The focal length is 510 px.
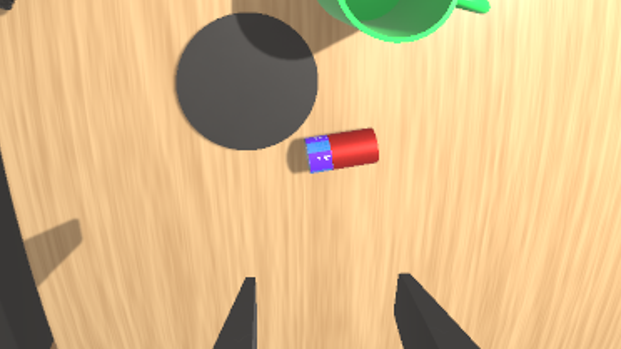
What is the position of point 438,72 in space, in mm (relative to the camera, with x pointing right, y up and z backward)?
(95, 76, -369)

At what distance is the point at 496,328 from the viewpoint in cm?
47.7

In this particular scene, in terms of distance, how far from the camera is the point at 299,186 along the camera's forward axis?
39.0cm

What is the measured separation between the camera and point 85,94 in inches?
13.43

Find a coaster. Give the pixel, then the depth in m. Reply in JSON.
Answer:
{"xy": [247, 80], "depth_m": 0.350}

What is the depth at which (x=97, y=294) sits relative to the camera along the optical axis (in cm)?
40.5

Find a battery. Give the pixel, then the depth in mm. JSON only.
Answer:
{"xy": [341, 151], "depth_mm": 356}

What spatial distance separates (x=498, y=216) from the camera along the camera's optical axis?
16.73 inches

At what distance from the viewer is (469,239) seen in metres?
0.430

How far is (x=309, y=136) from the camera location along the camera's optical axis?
376 mm

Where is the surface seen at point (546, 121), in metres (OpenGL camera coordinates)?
(0.197, 0.046, -0.396)

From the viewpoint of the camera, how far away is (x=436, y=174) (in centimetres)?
40.1
